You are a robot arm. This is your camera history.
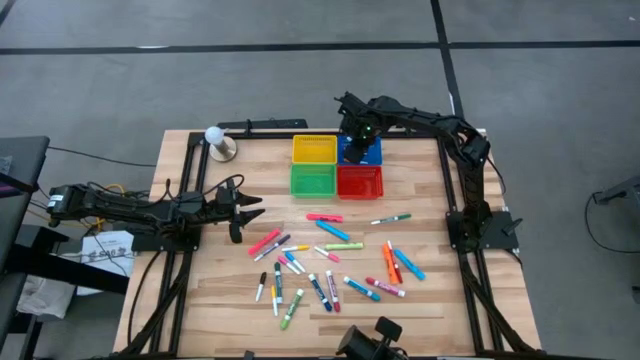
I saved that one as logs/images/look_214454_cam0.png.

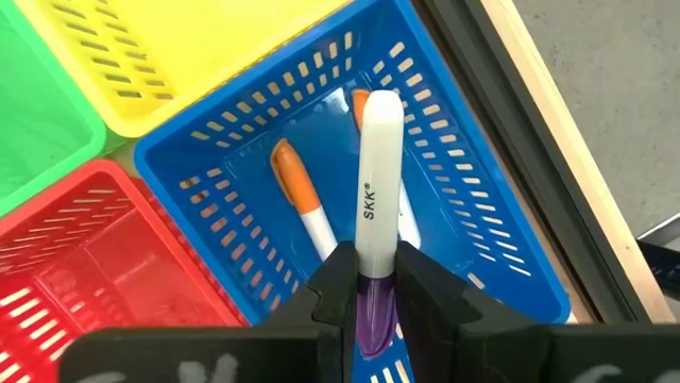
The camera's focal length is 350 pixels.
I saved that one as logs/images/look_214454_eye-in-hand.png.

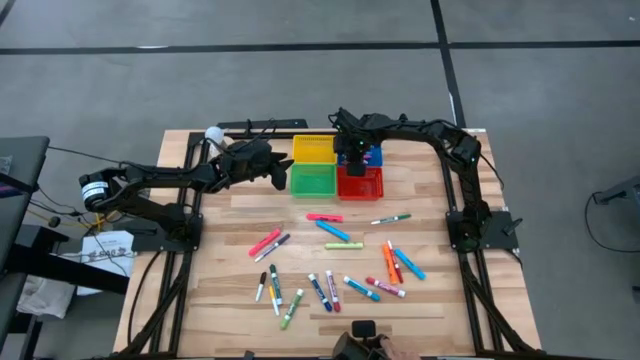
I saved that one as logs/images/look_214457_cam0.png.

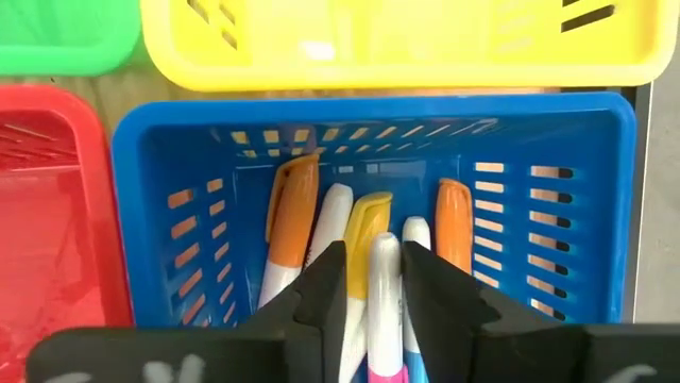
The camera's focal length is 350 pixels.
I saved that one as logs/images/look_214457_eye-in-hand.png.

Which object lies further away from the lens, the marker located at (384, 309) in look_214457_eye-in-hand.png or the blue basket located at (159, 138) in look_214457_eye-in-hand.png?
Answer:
the marker
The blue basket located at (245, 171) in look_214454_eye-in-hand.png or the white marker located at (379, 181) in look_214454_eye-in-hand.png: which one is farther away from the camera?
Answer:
the blue basket
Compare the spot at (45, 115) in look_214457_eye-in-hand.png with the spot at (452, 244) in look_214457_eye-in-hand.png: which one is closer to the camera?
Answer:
the spot at (45, 115) in look_214457_eye-in-hand.png
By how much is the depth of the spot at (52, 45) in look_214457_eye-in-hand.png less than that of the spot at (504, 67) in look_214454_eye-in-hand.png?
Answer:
0.059 m
